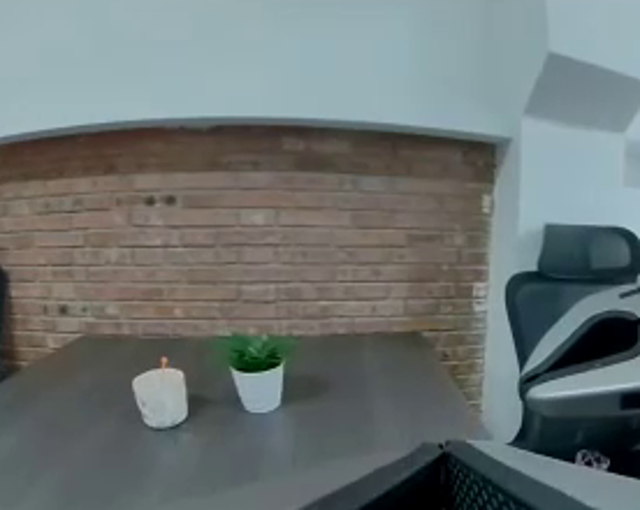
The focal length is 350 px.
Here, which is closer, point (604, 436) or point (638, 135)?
point (604, 436)

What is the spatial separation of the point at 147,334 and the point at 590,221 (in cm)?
150.4

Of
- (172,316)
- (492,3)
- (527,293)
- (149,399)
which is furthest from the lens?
(172,316)

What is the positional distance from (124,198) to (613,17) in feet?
5.287

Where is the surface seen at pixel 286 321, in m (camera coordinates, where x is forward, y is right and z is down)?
(1.171, -0.113, 0.213)

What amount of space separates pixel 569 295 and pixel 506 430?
0.520 metres

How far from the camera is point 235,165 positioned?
1134mm

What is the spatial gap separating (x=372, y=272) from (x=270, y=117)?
22.02 inches

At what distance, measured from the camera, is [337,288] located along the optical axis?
3.767ft

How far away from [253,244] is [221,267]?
12.9 cm

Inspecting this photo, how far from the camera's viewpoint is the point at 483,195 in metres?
1.083

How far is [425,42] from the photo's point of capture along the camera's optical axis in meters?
0.917

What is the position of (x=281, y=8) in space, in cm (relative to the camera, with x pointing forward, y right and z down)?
(94.0, -15.3, -70.6)

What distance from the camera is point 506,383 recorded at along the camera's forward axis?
0.964 m

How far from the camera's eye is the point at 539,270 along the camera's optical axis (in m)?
0.810

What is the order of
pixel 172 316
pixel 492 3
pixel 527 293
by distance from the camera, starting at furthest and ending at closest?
pixel 172 316 > pixel 492 3 > pixel 527 293

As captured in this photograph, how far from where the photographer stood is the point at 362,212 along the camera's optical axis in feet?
3.669

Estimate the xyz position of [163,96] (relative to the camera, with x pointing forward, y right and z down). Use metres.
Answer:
(0.994, -0.467, -0.442)

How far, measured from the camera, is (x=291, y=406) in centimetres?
73.7

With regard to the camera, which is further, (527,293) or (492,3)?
(492,3)

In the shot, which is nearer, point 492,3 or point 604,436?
point 604,436

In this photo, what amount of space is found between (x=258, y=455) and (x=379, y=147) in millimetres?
907

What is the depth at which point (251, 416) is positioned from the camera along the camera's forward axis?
70.9 cm
